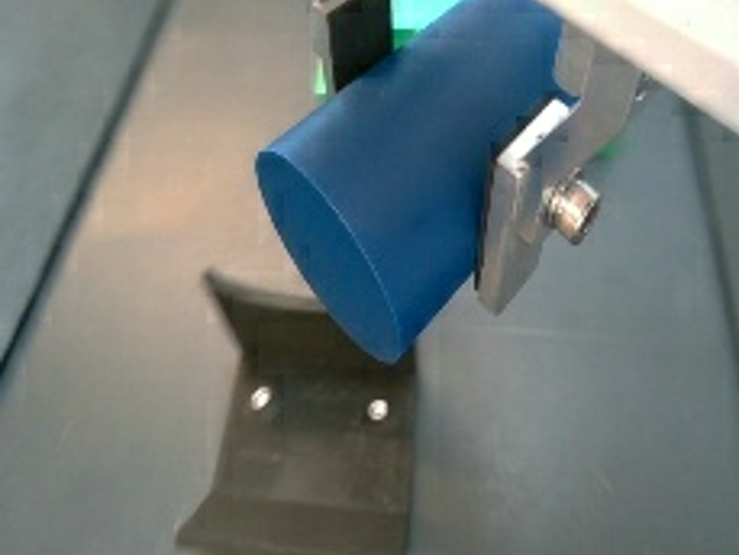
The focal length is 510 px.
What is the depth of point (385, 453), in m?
0.307
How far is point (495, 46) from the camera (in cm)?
13.3
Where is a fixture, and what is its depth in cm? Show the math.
Position in the image: (311, 433)
Edges: (227, 417), (410, 438)
Span in pixels = √((410 - 227)² + (438 - 417)²) = 184 px
True span ≈ 11.7 cm
Distance = focal length × true span / span in pixels = 510 × 11.7 / 184 = 32.4 cm
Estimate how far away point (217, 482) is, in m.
0.304
